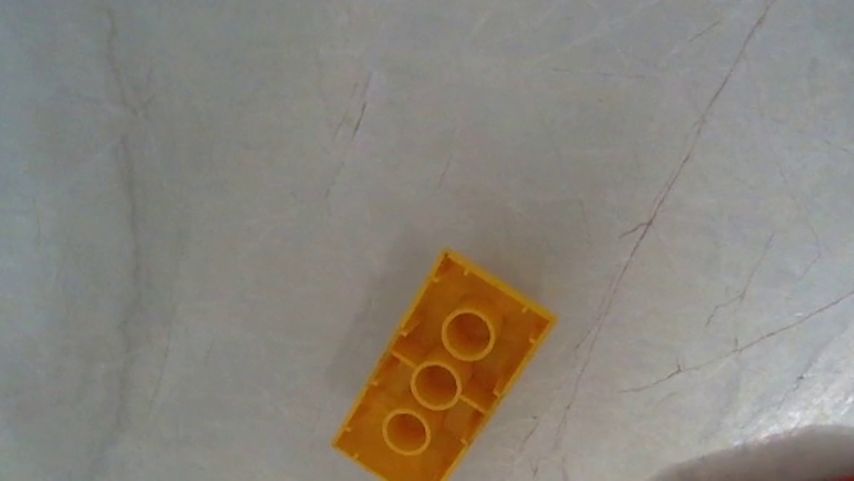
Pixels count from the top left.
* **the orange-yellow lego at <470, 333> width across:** 3.1 cm
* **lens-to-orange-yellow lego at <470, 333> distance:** 15.1 cm
